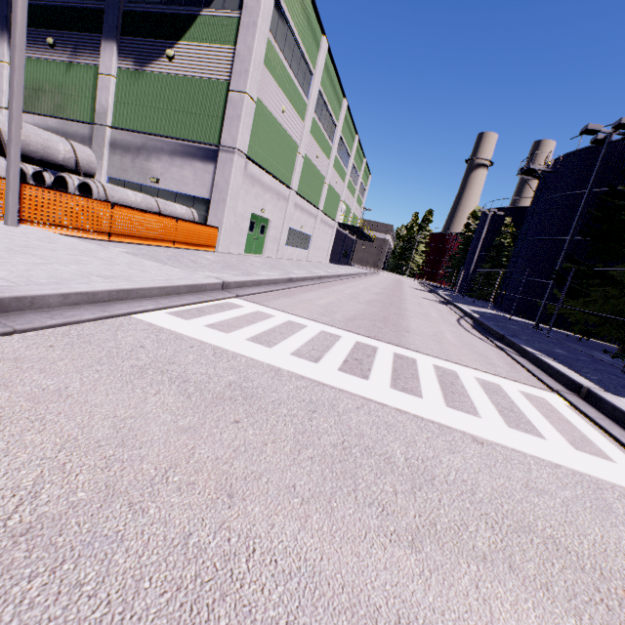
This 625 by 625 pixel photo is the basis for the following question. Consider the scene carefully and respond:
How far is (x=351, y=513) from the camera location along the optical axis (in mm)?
1897

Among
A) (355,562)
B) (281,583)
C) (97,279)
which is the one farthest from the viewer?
(97,279)

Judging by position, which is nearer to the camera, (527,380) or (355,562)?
(355,562)

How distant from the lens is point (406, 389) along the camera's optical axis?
4.11m

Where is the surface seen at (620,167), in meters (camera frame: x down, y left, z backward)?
(-8.88, -18.87, -19.14)

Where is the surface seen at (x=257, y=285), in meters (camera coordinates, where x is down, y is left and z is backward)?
(-0.77, 1.58, -8.98)

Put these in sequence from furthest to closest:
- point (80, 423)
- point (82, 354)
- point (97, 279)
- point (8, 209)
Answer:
point (8, 209)
point (97, 279)
point (82, 354)
point (80, 423)

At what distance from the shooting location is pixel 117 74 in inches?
655

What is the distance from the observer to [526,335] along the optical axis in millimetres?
13062

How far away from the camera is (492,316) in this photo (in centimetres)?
1905

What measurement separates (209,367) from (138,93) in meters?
19.6

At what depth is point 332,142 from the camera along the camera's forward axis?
2922 cm

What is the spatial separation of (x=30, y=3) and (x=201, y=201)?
1535 cm

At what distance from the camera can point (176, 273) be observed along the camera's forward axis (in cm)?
676

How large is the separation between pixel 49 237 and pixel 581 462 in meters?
10.5

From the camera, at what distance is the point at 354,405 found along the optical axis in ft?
10.8

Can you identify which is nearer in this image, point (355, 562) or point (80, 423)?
point (355, 562)

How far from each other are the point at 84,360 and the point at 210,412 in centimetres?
136

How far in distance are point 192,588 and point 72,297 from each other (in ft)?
12.7

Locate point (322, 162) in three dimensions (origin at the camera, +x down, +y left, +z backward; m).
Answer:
(-13.43, -0.92, -28.00)

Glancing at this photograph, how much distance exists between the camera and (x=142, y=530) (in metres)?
1.50

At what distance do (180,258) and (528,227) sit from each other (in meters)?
26.2

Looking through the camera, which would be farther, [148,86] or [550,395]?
[148,86]
